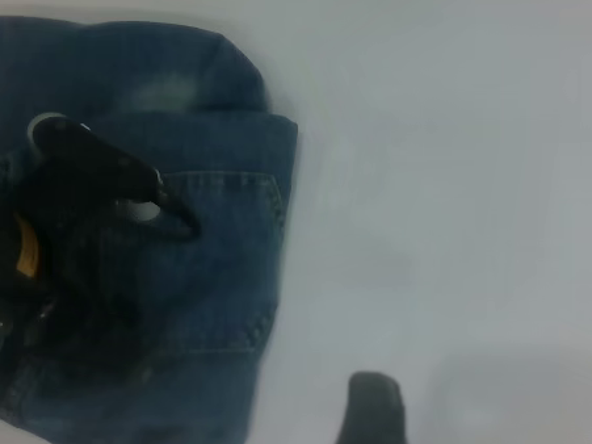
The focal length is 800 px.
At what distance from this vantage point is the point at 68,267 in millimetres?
508

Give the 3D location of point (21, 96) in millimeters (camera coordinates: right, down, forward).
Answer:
(-191, -87, 559)

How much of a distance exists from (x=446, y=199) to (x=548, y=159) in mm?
74

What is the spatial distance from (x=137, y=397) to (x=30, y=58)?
0.817 feet

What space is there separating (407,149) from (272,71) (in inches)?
4.49

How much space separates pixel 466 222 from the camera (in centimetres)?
54.5

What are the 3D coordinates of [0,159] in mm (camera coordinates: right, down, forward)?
(-198, -42, 539)

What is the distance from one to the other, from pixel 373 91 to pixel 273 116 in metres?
0.078

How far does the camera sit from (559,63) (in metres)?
0.565

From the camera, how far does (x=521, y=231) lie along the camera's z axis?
541 mm

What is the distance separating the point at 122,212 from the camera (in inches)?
20.55

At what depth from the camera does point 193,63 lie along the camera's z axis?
0.558m

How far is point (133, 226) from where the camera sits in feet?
1.719

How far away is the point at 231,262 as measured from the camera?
0.524 m
